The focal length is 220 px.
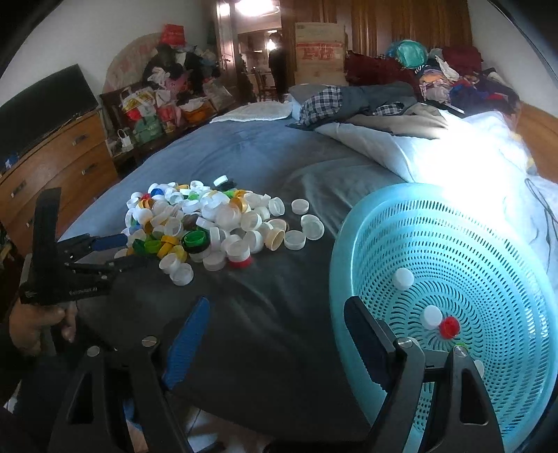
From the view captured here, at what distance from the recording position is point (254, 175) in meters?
0.493

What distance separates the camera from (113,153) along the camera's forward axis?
1.006m

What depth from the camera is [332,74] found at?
1.237 metres

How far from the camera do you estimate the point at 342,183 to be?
46.2cm

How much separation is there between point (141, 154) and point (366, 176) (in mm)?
1383

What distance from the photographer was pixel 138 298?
24.6cm

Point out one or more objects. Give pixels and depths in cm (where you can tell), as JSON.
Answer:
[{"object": "wooden dresser", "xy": [52, 164]}, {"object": "grey bedcover", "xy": [279, 314], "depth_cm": 23.7}, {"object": "teal perforated basket", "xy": [453, 279], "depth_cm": 25.1}, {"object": "red cap", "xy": [449, 327], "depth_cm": 19.4}]

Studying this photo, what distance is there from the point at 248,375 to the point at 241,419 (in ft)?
0.162

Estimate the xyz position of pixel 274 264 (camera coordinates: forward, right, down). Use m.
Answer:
(0.290, 0.000, 0.033)

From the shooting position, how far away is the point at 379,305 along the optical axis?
24.0cm

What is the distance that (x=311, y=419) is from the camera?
5.85 inches

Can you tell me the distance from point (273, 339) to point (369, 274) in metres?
0.137

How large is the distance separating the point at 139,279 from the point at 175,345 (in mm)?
259

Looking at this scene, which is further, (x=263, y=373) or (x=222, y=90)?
(x=222, y=90)

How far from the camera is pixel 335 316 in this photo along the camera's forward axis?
0.430 ft

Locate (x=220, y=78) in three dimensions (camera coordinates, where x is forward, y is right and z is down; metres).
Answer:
(1.715, -0.568, -1.690)

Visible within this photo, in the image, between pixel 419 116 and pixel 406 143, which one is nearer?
pixel 406 143

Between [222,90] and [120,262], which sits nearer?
[120,262]
